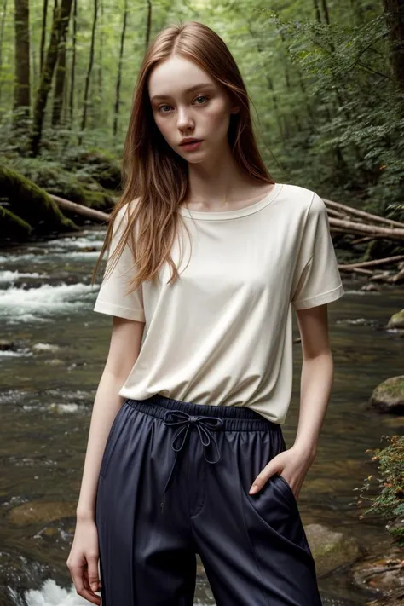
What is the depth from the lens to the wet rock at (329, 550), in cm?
396.7
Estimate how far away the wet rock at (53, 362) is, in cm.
803.1
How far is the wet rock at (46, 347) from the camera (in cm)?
864.8
